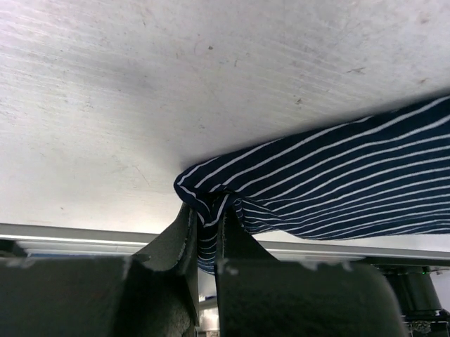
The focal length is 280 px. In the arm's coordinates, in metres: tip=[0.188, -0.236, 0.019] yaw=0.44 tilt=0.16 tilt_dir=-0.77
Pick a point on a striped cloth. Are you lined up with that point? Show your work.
Striped cloth: at (366, 177)
Spot straight below the gripper: (213, 186)
Gap right in the picture ≈ 0.069 m
Gap up in the picture ≈ 0.029 m
Picture right, in the arm's axes = (cos(yaw), sin(yaw)) = (cos(0.44), sin(0.44)) = (0.905, 0.426)
Picture up, in the arm's axes = (-sin(yaw), cos(yaw)) = (-0.426, 0.905)
Move = gap right × picture right + gap up × picture up = 0.069 × (0.905, 0.426) + 0.029 × (-0.426, 0.905) = (0.050, 0.056) m
Goal = tip + move = (0.188, -0.236) + (0.050, 0.056) = (0.238, -0.180) m
Length of the move = √(0.050² + 0.056²) = 0.075 m
Lined up (within 0.02 m)? 0.075 ≥ 0.02, so no
